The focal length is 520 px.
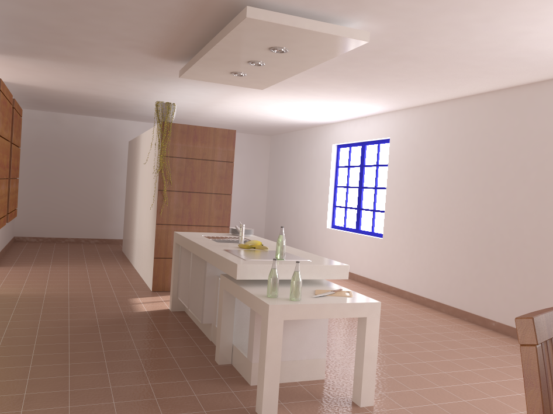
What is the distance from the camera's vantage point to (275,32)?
11.6 feet

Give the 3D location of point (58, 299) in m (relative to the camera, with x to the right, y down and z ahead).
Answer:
(-2.27, 0.96, 5.45)

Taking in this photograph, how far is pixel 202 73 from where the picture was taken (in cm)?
499

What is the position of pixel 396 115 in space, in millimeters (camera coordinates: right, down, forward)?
(1655, -1256, 7113)

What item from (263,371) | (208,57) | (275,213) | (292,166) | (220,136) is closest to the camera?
(263,371)

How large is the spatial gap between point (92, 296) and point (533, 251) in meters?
4.55

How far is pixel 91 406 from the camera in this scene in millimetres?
2935

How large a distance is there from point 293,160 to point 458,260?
16.5ft

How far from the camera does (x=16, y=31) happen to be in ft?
14.7

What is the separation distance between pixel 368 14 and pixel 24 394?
3184 millimetres

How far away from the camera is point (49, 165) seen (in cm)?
996

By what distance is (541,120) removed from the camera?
4.90 metres

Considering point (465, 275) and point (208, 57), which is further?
point (465, 275)

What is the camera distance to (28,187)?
32.3ft

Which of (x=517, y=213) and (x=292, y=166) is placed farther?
(x=292, y=166)

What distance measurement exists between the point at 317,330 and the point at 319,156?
236 inches

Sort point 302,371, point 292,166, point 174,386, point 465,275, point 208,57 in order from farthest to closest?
point 292,166, point 465,275, point 208,57, point 302,371, point 174,386

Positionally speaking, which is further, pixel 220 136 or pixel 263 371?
pixel 220 136

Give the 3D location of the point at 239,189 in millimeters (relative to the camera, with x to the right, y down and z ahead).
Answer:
(-813, -385, 11386)

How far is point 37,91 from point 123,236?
9.82ft

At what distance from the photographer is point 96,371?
3.47 meters

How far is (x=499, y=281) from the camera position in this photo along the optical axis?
5.27 meters

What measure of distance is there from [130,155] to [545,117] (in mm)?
6665
